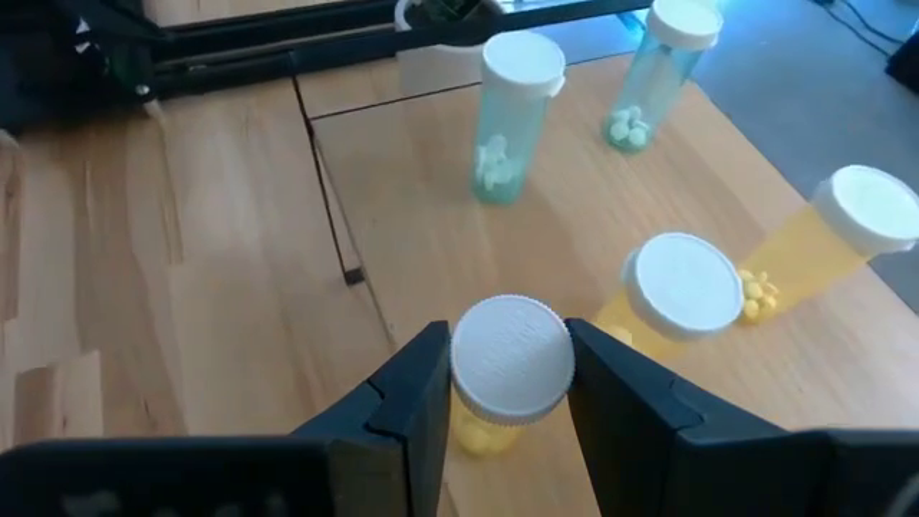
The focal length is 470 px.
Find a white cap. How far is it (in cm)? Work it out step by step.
Pixel: (511, 349)
Edges: (512, 295), (512, 424)
Size in pixels = 424 − 295 = 129 px
True size ≈ 2.7 cm
Distance from the camera = focal length × true size / size in pixels = 470 × 2.7 / 129 = 9.8 cm
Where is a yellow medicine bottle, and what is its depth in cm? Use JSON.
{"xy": [675, 306], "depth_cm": 10.6}
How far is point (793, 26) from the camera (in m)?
2.137
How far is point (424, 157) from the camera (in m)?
0.201
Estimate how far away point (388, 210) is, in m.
0.186
